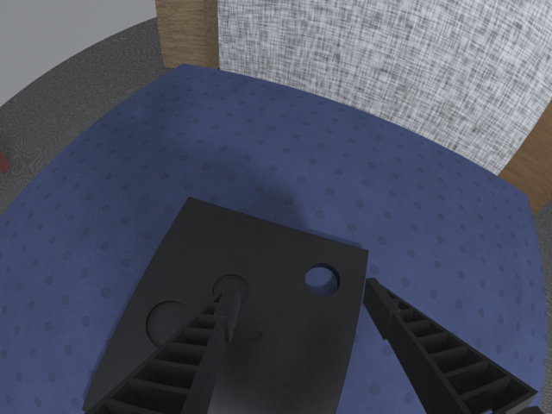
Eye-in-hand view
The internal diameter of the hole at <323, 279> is 29 mm.
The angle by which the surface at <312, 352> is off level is 0°.
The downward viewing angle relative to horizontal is 53°.
